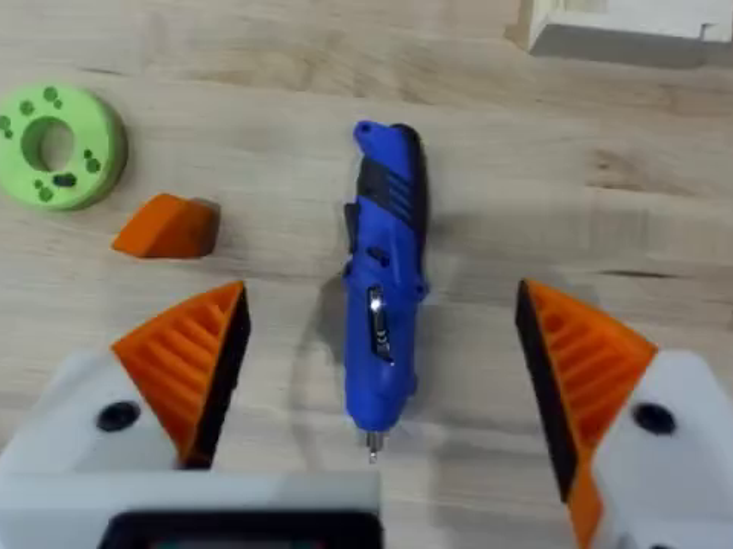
The segment joining the surface at (313, 200) and the surface at (376, 166) has a length of 6.0 centimetres.
From the lens, the surface at (376, 166) is about 36.1 centimetres away.
The camera is separated from the surface at (313, 200) by 39.7 centimetres.
